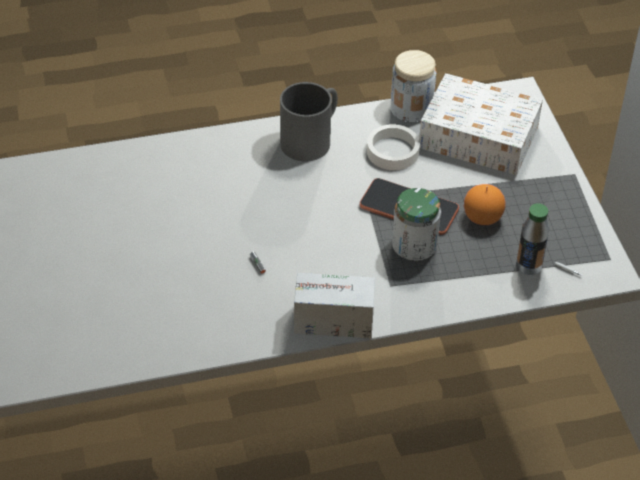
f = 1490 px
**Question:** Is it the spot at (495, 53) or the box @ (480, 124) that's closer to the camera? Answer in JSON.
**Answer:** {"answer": "box @ (480, 124)"}

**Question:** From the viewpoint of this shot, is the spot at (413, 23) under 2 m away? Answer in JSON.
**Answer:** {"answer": false}

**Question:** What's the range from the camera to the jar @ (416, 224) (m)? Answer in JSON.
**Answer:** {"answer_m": 2.41}

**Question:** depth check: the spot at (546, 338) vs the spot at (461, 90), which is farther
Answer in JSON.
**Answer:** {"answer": "spot at (546, 338)"}

